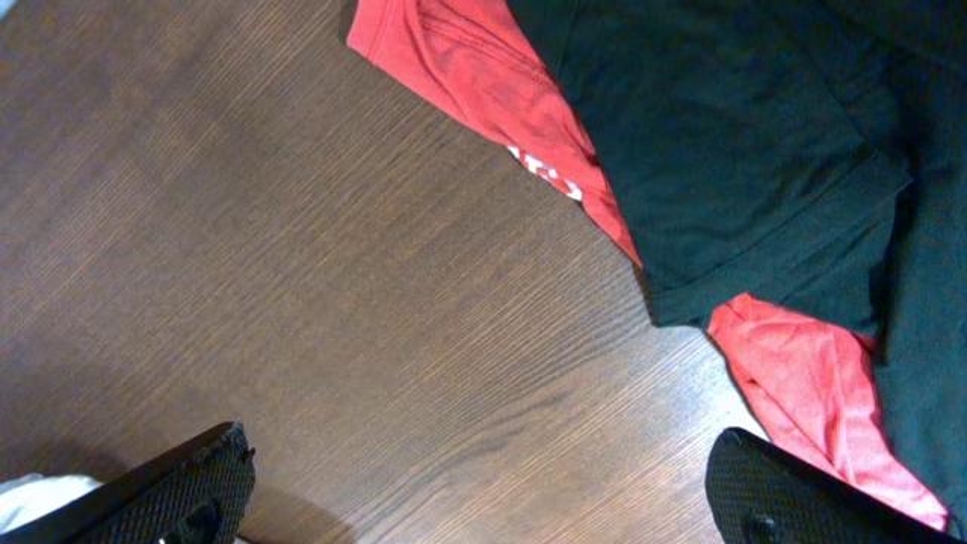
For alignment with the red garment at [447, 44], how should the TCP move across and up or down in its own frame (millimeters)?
Left 20 mm, up 73 mm.
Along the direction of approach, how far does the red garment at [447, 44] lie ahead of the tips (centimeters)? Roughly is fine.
About 24 cm.
